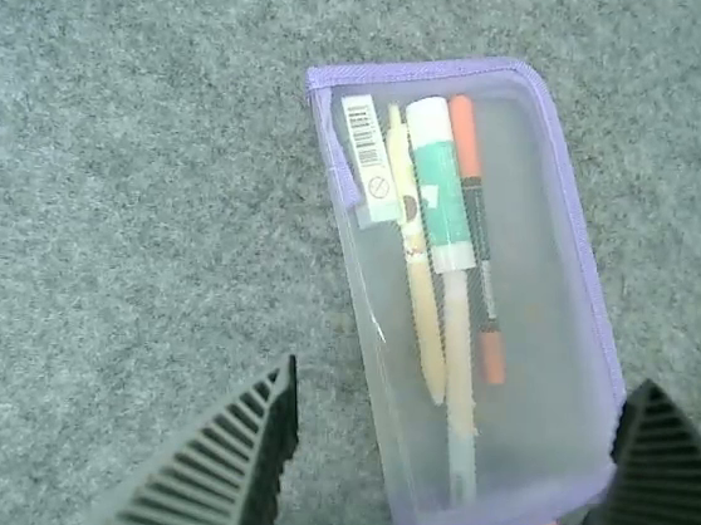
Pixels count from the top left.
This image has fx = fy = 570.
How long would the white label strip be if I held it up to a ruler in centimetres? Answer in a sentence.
Measured end to end, the white label strip is approximately 6.1cm.

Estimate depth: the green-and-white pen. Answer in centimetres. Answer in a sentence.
The green-and-white pen appears at a camera distance of 27.4cm.

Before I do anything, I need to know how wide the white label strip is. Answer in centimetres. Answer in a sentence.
To fit around the white label strip, the fingers should spread 1.5cm.

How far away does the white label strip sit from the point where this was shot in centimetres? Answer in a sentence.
In this image, the depth of the white label strip is roughly 26.9cm.

